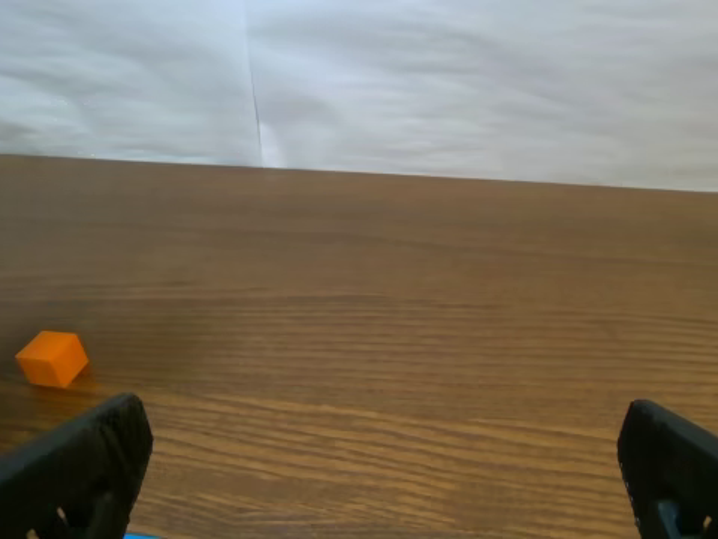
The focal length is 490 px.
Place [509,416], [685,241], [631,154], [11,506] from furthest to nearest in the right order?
[631,154] > [685,241] > [509,416] > [11,506]

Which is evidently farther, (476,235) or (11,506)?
(476,235)

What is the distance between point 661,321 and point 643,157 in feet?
0.909

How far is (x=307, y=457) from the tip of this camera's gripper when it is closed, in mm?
209

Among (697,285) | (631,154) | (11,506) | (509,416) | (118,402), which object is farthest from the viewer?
(631,154)

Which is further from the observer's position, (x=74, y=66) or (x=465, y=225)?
(x=74, y=66)

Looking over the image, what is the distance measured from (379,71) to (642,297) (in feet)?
1.225

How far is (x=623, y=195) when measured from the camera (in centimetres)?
58.8

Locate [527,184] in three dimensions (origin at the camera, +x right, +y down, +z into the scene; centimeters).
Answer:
(21.5, -10.8, 61.5)

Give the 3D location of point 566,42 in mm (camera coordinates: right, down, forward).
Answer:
(226, -247, 523)

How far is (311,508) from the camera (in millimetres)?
263

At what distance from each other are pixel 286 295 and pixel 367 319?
0.251 ft

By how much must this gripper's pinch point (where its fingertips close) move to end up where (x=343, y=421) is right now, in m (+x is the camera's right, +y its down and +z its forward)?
(-0.014, 0.065, 0.213)

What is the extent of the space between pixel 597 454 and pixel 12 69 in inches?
30.63

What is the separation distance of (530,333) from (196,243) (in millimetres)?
332

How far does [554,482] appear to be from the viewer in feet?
0.892

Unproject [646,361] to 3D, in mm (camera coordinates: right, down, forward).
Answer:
(214, 68, 353)

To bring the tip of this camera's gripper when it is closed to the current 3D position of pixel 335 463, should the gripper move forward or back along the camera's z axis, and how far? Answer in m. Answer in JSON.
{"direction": "forward", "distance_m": 0.187}

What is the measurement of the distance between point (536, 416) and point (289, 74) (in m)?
0.474

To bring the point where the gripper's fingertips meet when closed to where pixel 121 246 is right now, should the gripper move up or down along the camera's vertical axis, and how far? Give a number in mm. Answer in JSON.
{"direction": "up", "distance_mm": 55}

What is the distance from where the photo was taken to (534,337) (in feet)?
1.236

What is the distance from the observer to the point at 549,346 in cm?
36.8

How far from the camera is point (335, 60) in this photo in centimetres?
57.2

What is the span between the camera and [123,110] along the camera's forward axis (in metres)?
0.650

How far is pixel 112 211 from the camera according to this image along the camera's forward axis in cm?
56.1

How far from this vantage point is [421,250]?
19.07 inches

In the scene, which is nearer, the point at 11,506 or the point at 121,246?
the point at 11,506
